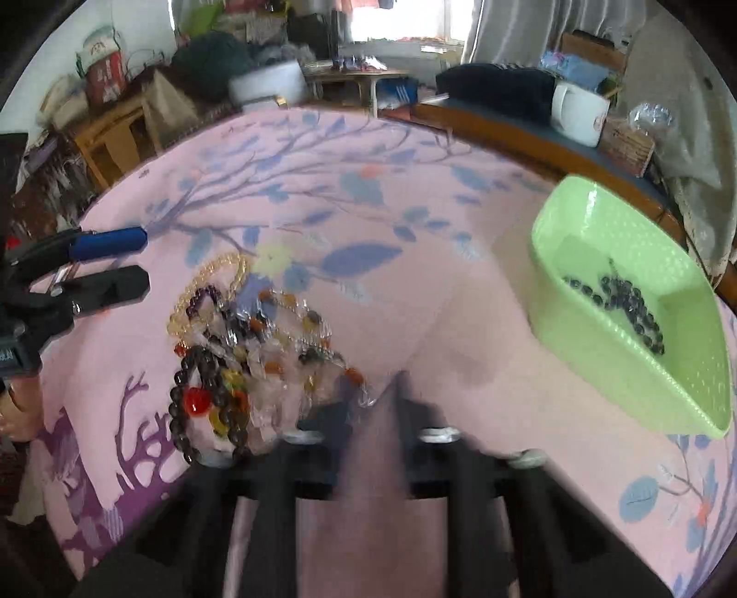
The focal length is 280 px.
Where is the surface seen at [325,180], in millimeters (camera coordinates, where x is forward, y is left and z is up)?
(242, 43, 124)

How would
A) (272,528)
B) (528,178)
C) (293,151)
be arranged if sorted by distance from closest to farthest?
(272,528) → (528,178) → (293,151)

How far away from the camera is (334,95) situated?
142.1 cm

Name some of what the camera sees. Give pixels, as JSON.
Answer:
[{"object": "dark bead bracelet", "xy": [622, 299]}]

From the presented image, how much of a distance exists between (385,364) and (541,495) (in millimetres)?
94

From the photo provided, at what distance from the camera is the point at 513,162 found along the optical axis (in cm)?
27.9

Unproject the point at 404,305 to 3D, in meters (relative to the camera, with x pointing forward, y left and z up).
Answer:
(0.155, -0.018, 0.004)

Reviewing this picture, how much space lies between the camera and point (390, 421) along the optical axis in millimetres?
118

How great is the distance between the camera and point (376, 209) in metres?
0.210

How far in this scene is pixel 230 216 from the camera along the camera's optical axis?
0.712 ft

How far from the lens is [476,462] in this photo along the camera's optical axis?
66 mm

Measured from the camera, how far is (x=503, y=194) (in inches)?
9.01

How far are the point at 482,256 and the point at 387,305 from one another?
0.251ft

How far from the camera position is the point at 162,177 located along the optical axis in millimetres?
308

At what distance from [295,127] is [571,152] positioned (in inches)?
15.57

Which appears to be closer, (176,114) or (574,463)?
(574,463)

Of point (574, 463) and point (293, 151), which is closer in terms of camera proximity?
point (574, 463)

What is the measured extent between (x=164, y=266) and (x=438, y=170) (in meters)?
0.270
